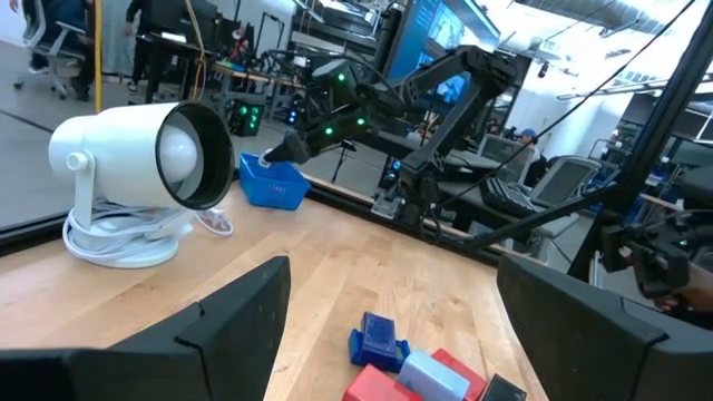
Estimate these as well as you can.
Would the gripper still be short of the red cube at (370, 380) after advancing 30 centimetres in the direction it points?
No

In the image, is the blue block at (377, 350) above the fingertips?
No.

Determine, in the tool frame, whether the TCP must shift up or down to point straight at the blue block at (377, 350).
It's down in the gripper's frame.

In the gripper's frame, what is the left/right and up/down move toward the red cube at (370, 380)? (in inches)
You'd move 0.1 inches to the left and 7.2 inches down.

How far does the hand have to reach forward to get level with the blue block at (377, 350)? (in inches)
The blue block at (377, 350): 6.8 inches.

